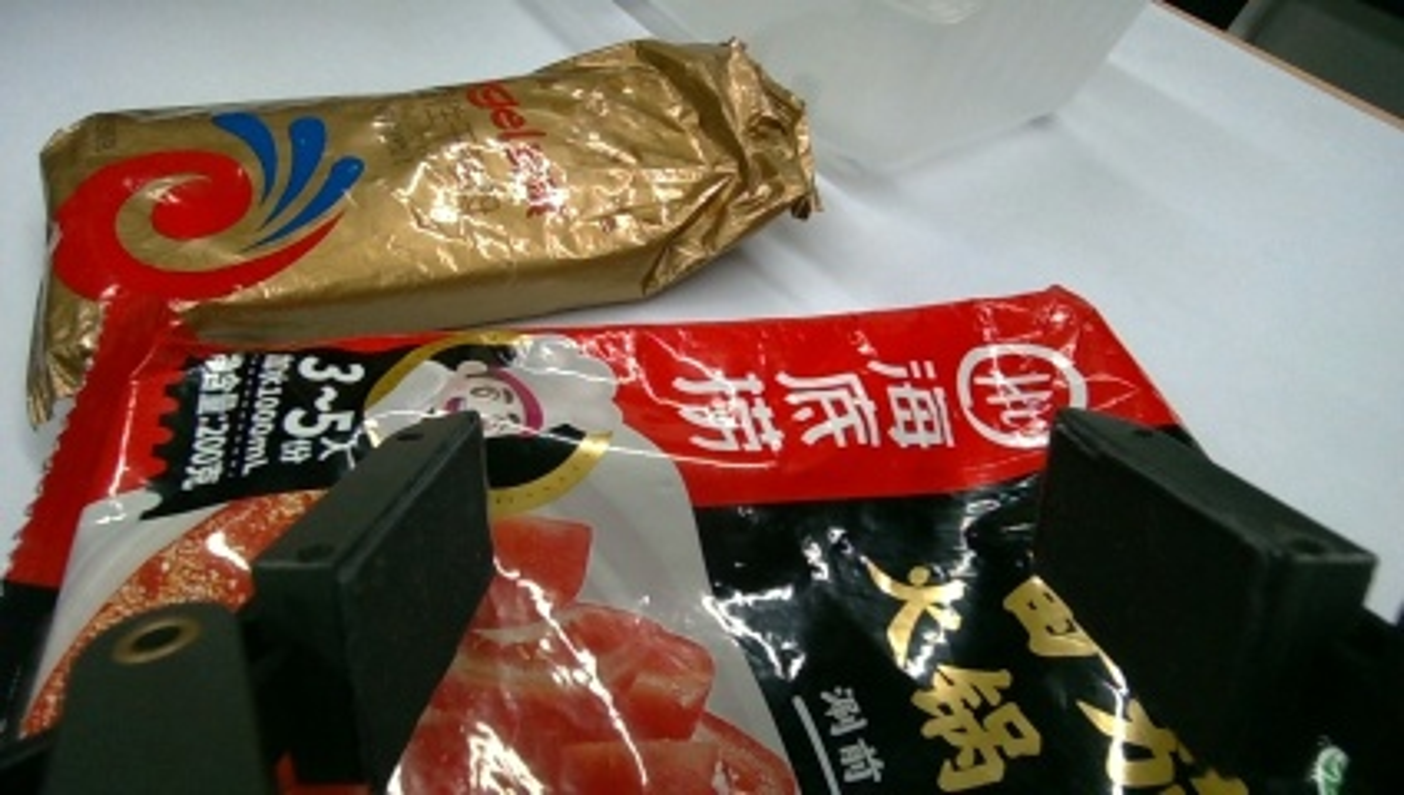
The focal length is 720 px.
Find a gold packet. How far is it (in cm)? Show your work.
Pixel: (415, 183)
Edge pixels: (52, 271), (807, 116)
Size in pixels = √((807 − 52)² + (271 − 116)²) = 771 px
Actual size ≈ 17.3 cm
Depth = focal length × actual size / size in pixels = 720 × 17.3 / 771 = 16.2 cm
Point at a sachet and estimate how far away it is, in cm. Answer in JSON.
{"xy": [859, 498], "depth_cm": 13.1}
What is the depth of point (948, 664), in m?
0.118
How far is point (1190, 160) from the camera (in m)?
0.276
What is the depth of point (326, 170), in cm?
15.8
